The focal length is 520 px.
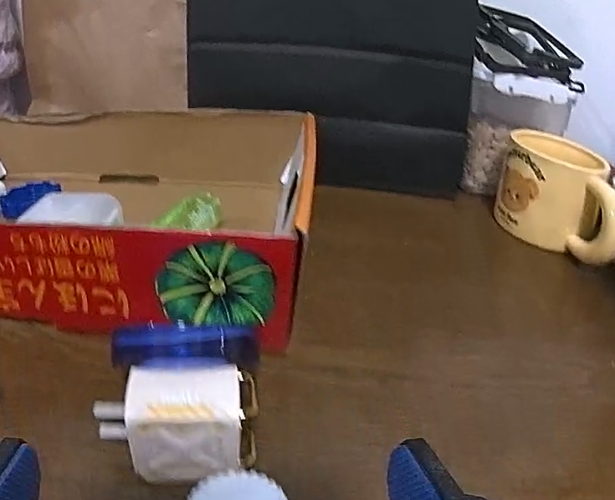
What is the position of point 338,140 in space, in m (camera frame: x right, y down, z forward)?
(0.029, -0.098, 0.455)

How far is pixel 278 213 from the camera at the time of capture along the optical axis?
0.395 meters

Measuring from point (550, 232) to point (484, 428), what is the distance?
22.4cm

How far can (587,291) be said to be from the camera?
1.145 feet

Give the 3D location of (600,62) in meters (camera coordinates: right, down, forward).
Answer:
(0.350, -0.222, 0.503)

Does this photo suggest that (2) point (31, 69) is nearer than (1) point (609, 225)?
No

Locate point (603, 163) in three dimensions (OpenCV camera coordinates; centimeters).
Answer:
(26.2, -8.0, 39.3)

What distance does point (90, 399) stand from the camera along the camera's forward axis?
21.9 centimetres

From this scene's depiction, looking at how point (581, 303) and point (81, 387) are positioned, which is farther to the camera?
point (581, 303)

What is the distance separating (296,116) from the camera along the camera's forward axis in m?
0.420

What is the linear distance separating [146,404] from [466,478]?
0.456 feet

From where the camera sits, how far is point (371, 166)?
0.462 metres

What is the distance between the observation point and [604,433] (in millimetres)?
227

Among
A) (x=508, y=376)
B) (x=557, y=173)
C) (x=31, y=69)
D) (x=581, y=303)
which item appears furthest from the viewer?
(x=31, y=69)

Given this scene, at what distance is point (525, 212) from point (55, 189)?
1.264ft

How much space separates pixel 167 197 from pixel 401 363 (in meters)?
0.254

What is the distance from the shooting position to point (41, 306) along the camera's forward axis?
0.251m

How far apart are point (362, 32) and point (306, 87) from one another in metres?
0.071

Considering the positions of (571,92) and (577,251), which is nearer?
(577,251)

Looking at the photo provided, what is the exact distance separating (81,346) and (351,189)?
0.947ft

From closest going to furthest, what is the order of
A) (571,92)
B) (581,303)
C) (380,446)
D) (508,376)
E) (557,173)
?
1. (380,446)
2. (508,376)
3. (581,303)
4. (557,173)
5. (571,92)

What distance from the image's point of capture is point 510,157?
40.7 cm

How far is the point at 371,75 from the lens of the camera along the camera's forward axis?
1.404 ft
